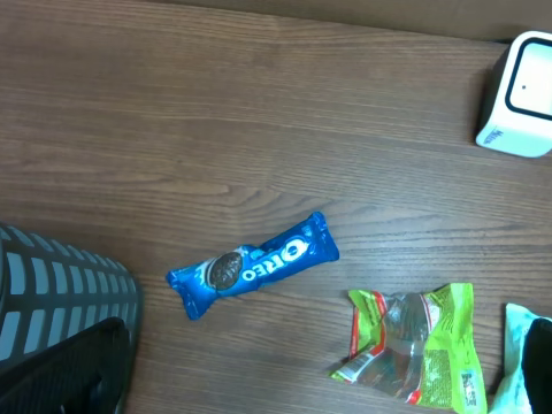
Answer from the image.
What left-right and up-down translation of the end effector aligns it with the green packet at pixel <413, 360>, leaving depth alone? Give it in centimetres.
right 9.5 centimeters, then down 23.4 centimeters
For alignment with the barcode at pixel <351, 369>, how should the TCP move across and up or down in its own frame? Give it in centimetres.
right 3.3 centimeters, then down 25.5 centimeters
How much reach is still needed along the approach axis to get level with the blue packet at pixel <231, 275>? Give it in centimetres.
27.4 centimeters
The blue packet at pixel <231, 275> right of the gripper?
nope
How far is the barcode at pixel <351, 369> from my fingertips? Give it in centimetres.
33.2 centimeters
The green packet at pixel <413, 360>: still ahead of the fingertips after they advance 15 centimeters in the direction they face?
yep
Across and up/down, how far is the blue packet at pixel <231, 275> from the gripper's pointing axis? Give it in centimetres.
left 10.0 centimeters, then down 18.1 centimeters
